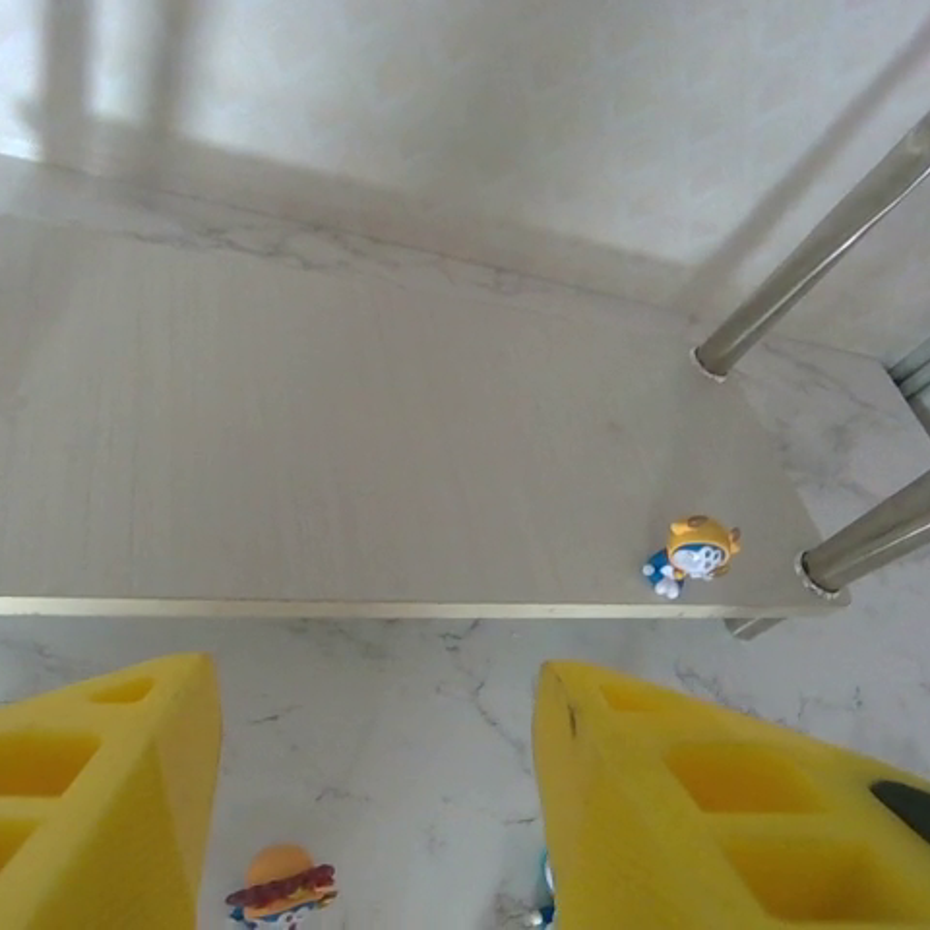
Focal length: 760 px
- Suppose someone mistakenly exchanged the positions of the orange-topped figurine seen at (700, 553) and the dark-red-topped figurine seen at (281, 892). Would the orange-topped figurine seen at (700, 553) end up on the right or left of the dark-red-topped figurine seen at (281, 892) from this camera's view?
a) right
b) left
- b
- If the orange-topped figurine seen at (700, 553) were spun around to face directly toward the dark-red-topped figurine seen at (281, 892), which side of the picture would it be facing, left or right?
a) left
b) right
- a
